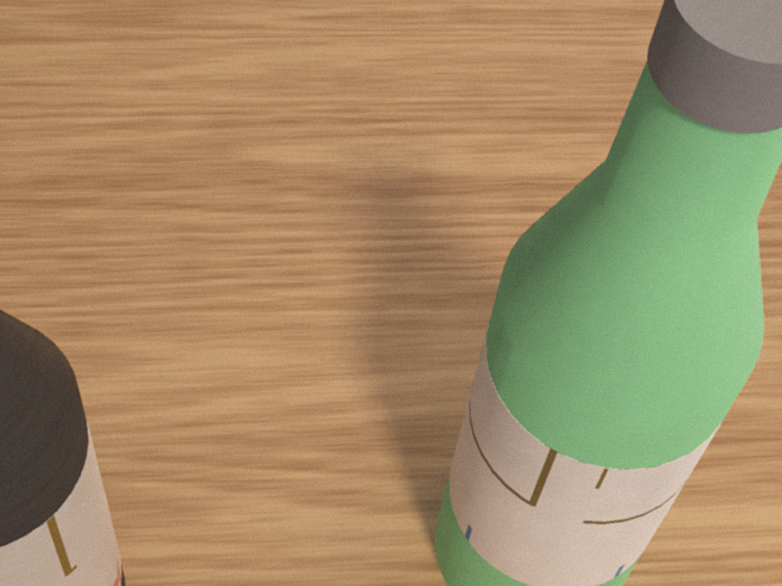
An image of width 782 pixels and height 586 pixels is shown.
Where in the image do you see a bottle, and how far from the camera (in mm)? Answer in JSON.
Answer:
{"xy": [624, 318], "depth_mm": 264}

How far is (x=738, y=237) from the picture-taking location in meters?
0.253

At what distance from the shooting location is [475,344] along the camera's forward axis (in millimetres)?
449

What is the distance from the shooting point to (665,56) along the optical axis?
0.731 ft

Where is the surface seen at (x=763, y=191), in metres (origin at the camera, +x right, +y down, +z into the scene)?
(0.069, -0.019, 0.244)

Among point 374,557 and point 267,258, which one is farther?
point 267,258

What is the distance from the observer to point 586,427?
0.285 m

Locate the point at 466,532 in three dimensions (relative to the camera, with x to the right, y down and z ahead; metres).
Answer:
(0.021, 0.067, 0.364)

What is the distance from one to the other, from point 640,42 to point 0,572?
345mm

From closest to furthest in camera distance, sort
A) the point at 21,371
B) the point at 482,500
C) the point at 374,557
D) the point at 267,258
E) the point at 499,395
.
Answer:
the point at 21,371, the point at 499,395, the point at 482,500, the point at 374,557, the point at 267,258

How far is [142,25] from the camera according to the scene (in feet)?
1.705

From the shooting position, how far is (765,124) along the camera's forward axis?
0.730 feet

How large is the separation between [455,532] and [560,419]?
9.8cm

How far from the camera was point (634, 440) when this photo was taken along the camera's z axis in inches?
11.26

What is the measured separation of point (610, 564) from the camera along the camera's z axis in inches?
13.74

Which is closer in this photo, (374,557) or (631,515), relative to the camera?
(631,515)

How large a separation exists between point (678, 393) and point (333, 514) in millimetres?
164

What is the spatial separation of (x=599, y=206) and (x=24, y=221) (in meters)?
0.265
